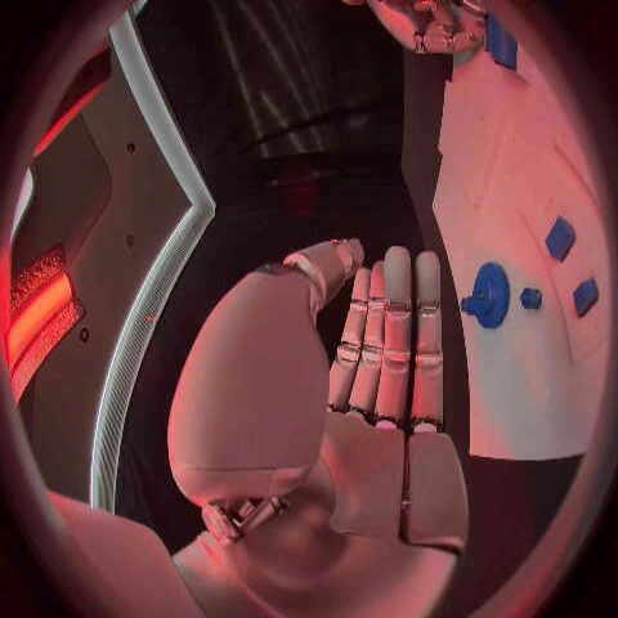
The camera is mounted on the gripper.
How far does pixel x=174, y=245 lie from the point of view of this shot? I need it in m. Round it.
1.15 m
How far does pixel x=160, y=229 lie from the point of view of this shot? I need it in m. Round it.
1.04 m
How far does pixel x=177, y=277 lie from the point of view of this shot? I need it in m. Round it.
1.20 m
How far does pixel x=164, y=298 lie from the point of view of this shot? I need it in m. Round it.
1.11 m
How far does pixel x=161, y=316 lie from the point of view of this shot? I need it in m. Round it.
1.10 m
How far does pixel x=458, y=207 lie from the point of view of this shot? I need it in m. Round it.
0.20 m
